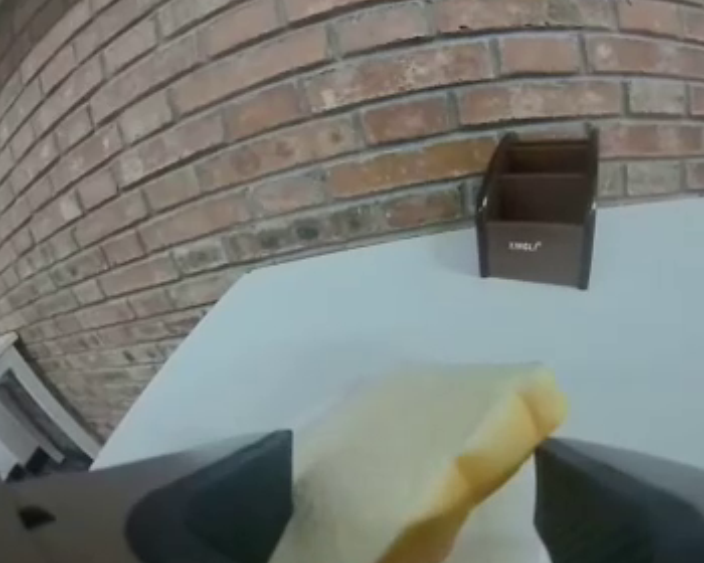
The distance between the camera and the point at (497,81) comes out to 305 millimeters.
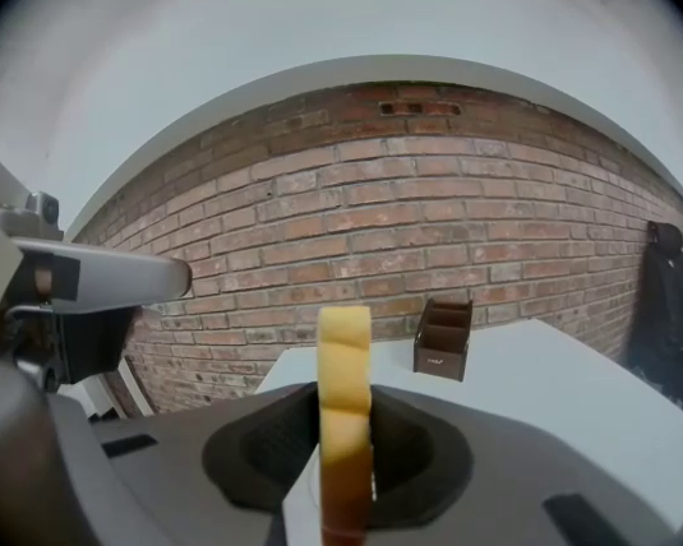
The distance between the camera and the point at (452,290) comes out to 464 millimeters.
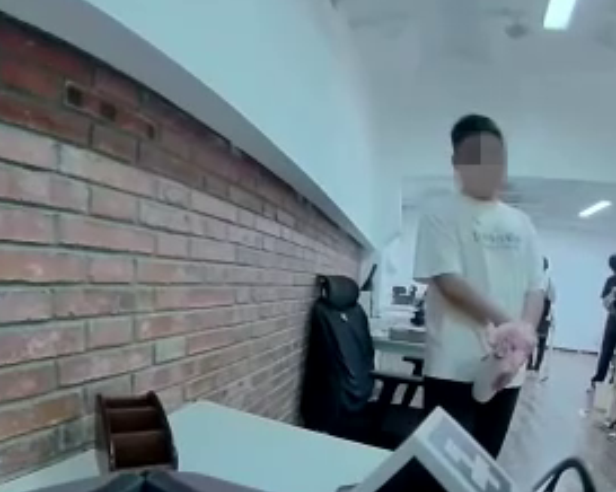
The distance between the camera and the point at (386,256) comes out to 3722 millimeters.
